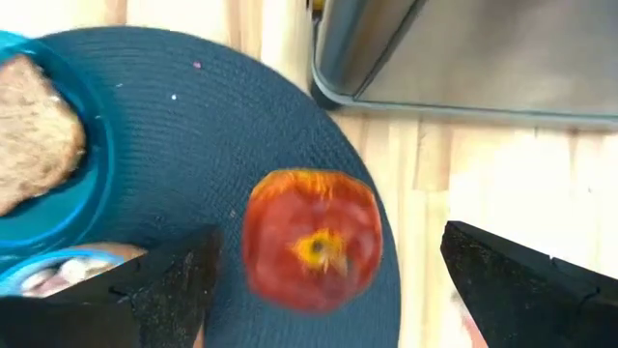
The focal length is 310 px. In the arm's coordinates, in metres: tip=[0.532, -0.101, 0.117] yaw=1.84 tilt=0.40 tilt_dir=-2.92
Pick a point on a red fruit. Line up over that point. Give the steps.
Red fruit: at (314, 242)
Going straight down, the gripper lands at: (326, 218)
Error right in the image ≈ -0.006 m
Error up in the image ≈ -0.011 m
Image right, in the arm's axes = (cos(yaw), sin(yaw)) = (cos(1.84), sin(1.84)) = (-0.266, 0.964)
Image up, in the arm's axes = (-sin(yaw), cos(yaw)) = (-0.964, -0.266)
Move = error right * image right + error up * image up = -0.006 * (-0.266, 0.964) + (-0.011) * (-0.964, -0.266) = (0.012, -0.003) m
Target = tip + move = (0.532, -0.101) + (0.012, -0.003) = (0.544, -0.104) m
Length of the move = sqrt(0.012^2 + (-0.003)^2) = 0.012 m
Lined up already (within 0.02 m)? 0.012 < 0.02, so yes
